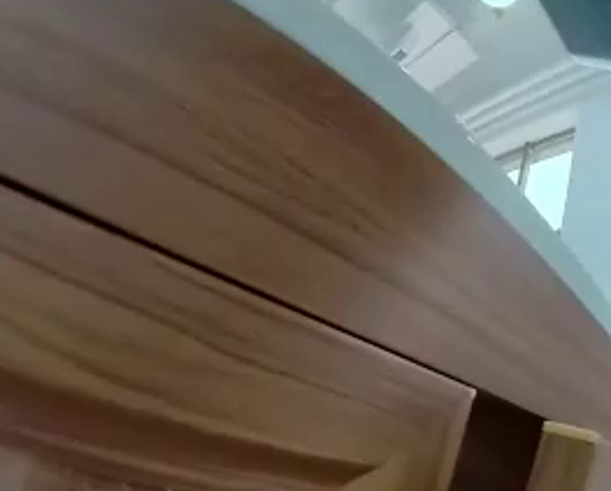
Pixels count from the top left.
Prompt: What depth would a depth sensor at the camera report for the spot at [598, 101]? Roughly is fine. Write numbers in words.
Response: three hundred fifty-seven centimetres

Prompt: Give me the depth of the spot at [574, 340]. Roughly is fine. Write numbers in words.
Response: seventeen centimetres

Prompt: What is the true 3D distance from the spot at [435, 43] to the spot at [598, 101]? Roughly is fine. Write numbers in words.
Response: two hundred forty-eight centimetres

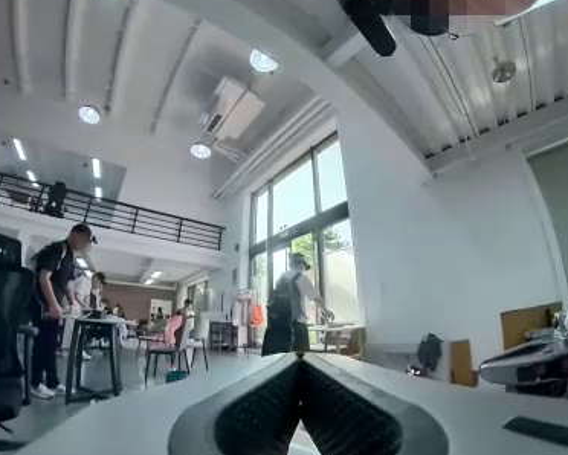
Prompt: What depth would a depth sensor at the camera report for the spot at [289, 153]? Roughly is fine. Write numbers in words.
Response: five hundred seventy-six centimetres

Prompt: Give me the depth of the spot at [100, 223]. Roughly is fine. Write numbers in words.
Response: five hundred fifty-three centimetres

Prompt: What is the true 3D distance from the spot at [304, 229] to the spot at [238, 348]? Roughly is fine. Write numbers in words.
Response: three hundred fifty-three centimetres

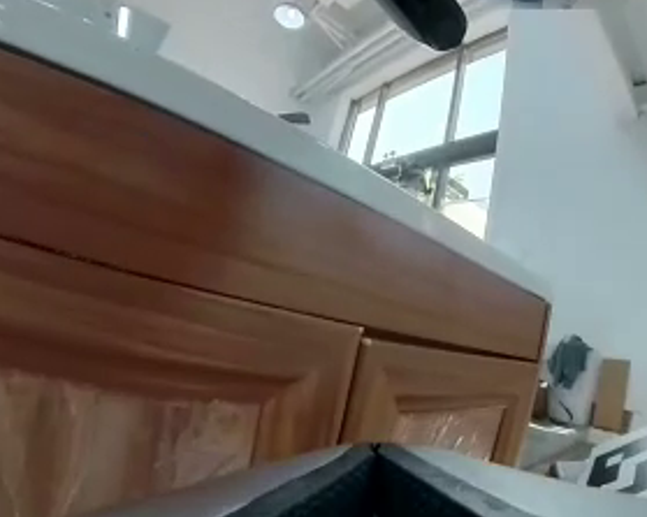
Prompt: What depth would a depth sensor at the camera report for the spot at [325, 54]? Roughly is fine. Write numbers in words.
Response: seven hundred fifty-three centimetres

Prompt: Give me the depth of the spot at [260, 406]. Roughly is fine. Write numbers in words.
Response: nineteen centimetres

Prompt: What is the true 3D distance from the spot at [242, 112] to the spot at [439, 198]? Roughly is fine. Write numbers in words.
Response: four hundred forty-three centimetres

